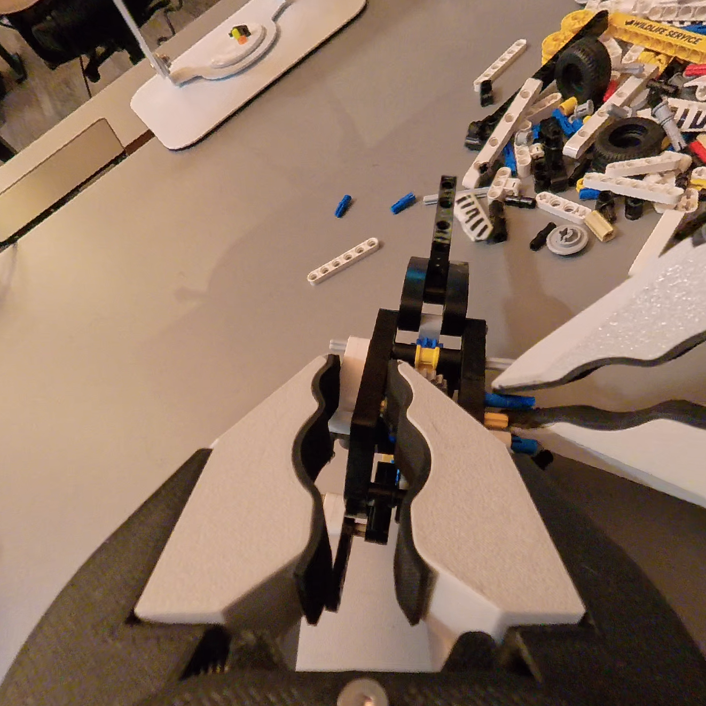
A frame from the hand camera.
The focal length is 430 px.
From the lens, point (129, 405) is about 11 inches away.
Seen from the camera, point (636, 53) lies at a depth of 10 inches.
Measured from the camera, point (591, 484) is 6 inches away.
Point (599, 362) sits 4 inches from the camera.
Out of point (651, 475) and point (30, 139), the one further from the camera is point (30, 139).
As far as I can tell, point (72, 9) is 68 inches from the camera.
